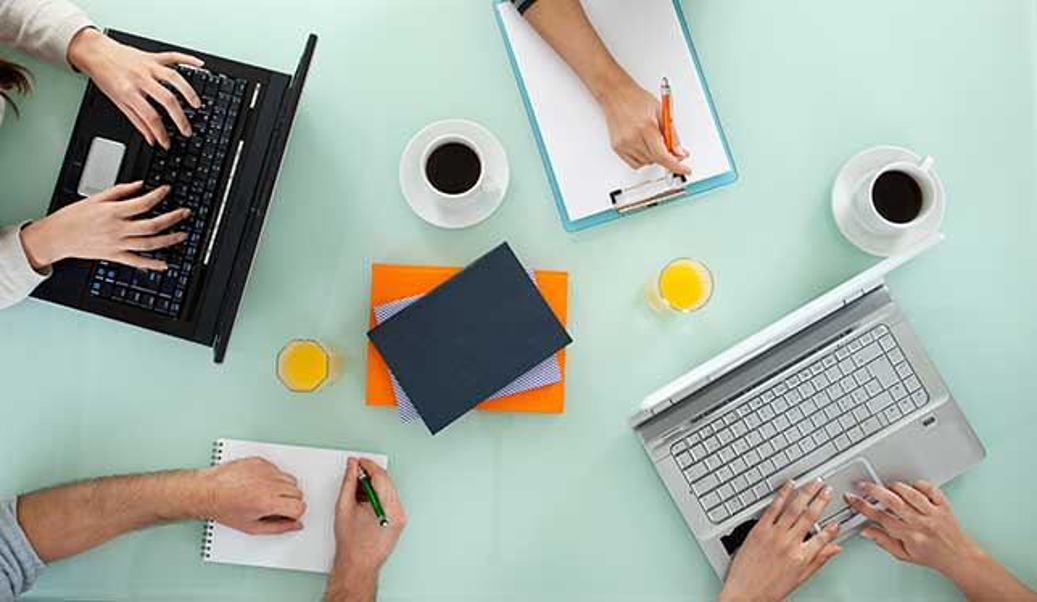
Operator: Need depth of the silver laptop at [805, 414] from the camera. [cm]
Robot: Around 160.5 cm.
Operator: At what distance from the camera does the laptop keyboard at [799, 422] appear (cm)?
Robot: Around 160.5 cm.
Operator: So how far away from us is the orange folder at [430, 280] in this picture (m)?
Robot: Around 1.630 m.
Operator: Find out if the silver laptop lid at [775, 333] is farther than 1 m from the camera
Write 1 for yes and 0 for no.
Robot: 1
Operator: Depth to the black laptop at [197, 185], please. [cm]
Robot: Around 158.3 cm.
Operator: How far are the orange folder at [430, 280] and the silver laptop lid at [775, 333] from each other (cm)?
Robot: Around 41.2 cm.
